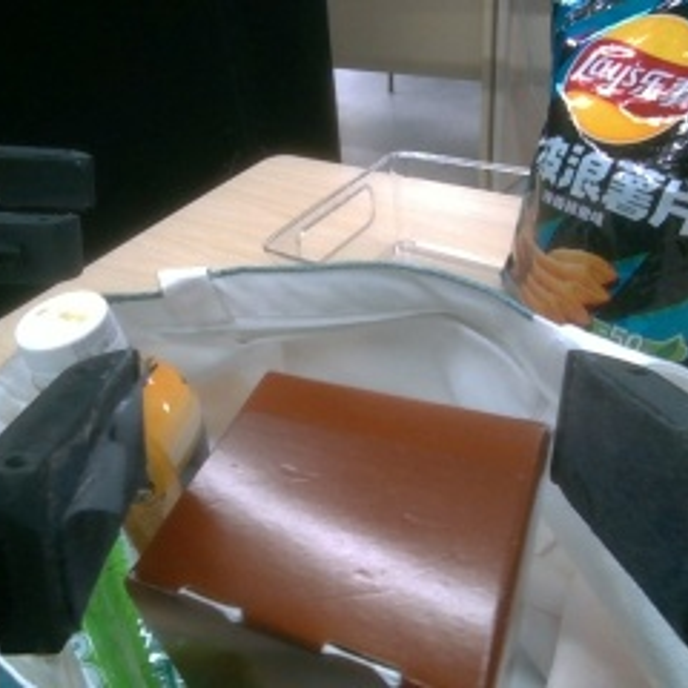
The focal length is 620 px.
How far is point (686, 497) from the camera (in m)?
0.072
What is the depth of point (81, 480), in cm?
7.6
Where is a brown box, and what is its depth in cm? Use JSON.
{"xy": [345, 528], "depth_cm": 9.1}
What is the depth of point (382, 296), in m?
0.229
